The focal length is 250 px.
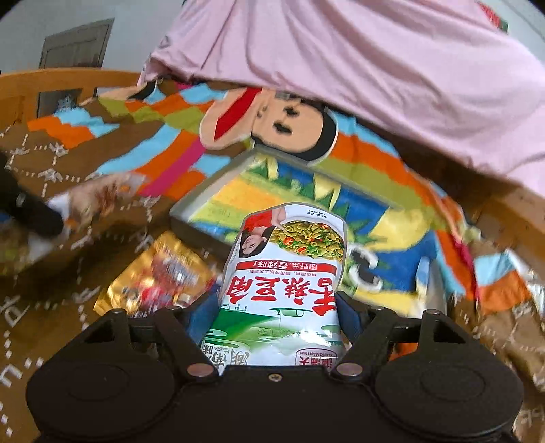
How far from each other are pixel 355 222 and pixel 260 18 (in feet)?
2.486

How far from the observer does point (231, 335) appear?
0.113 m

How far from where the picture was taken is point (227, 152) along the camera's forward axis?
42.0cm

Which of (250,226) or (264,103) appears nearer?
(250,226)

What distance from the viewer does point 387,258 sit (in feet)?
1.189

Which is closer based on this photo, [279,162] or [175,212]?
[175,212]

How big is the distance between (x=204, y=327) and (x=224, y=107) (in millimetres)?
535

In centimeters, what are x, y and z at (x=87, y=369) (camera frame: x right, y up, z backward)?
(-4.8, -3.4, -4.4)

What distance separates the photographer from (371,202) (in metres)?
0.443

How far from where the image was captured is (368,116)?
56.5cm

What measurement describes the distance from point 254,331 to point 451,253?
1.493ft

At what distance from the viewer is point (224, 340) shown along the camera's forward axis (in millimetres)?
111

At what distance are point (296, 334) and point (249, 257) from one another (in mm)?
60

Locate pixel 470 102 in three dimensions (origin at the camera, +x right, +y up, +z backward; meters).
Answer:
(0.484, 0.331, -0.427)

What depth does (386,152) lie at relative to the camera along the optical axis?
1.762 feet

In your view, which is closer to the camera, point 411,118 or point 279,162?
point 279,162

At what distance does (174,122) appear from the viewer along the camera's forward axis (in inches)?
17.88

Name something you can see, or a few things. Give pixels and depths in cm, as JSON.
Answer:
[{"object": "shallow tray", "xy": [204, 218], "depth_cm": 33.2}, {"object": "pink cloth", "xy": [374, 68], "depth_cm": 53.3}]
